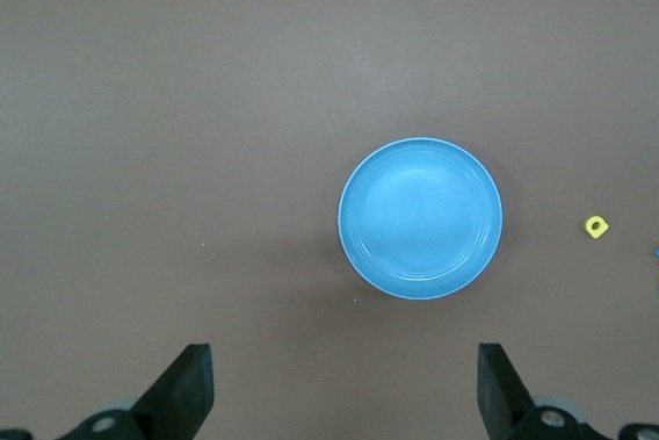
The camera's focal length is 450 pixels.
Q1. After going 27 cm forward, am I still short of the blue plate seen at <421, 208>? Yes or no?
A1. Yes.

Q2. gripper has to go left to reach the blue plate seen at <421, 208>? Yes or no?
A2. No.

